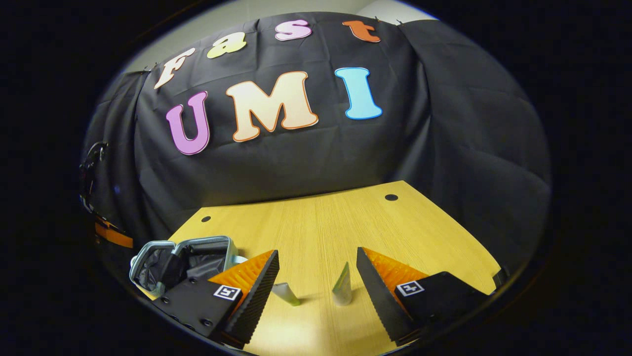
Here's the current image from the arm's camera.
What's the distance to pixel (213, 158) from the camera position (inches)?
23.7

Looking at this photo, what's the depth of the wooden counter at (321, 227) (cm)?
50.0

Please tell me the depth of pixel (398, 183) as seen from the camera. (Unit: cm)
71.7

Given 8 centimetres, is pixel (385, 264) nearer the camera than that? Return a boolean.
false

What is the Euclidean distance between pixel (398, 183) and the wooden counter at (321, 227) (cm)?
48.0

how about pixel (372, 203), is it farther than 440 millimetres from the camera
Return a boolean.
true

